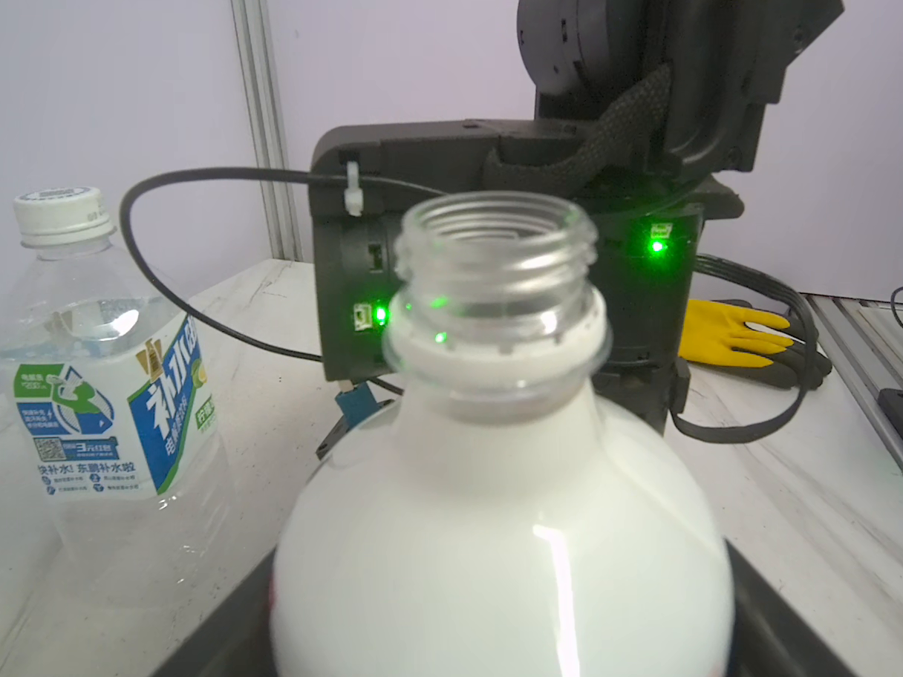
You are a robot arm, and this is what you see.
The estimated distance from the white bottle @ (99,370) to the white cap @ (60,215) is 6.2 cm.
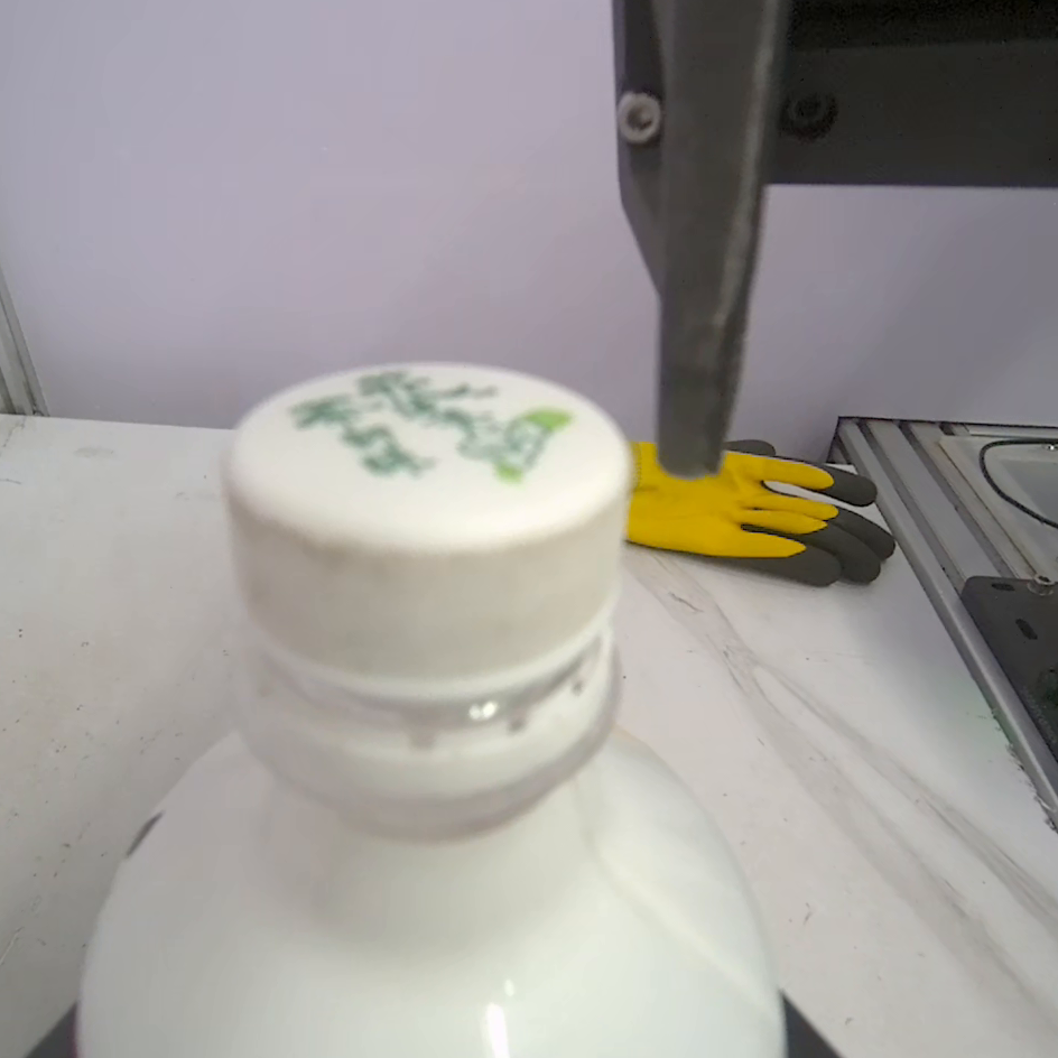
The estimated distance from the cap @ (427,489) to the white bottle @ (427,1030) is 4.1 cm.
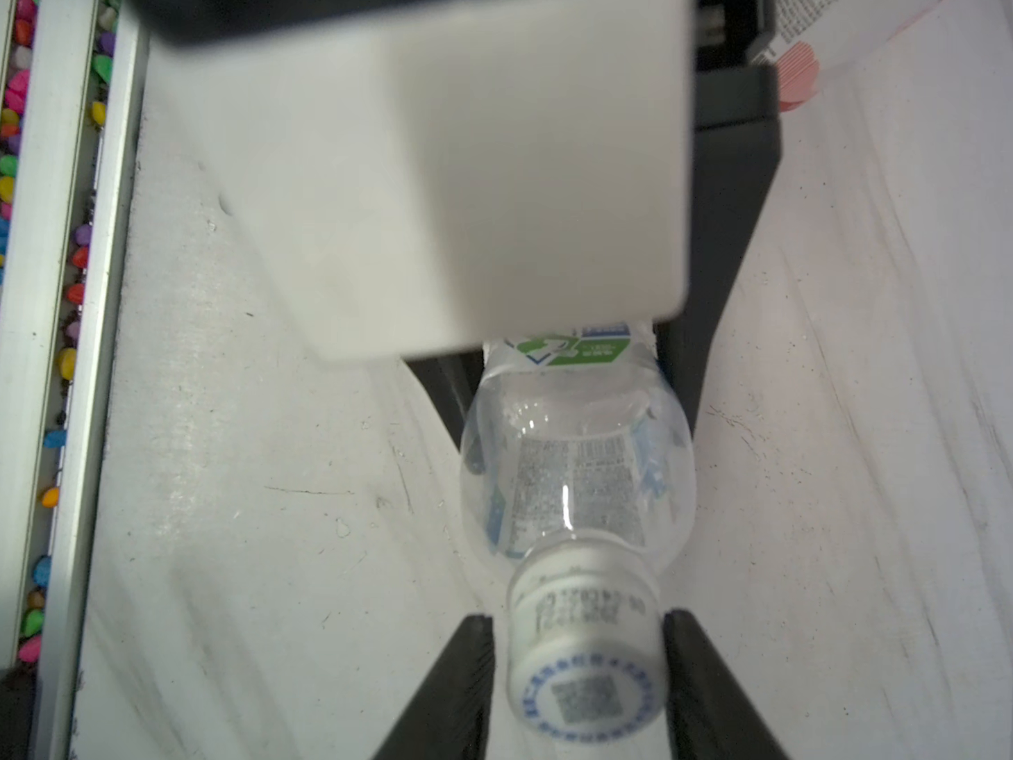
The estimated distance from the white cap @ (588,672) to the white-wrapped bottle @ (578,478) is 3.9 cm.
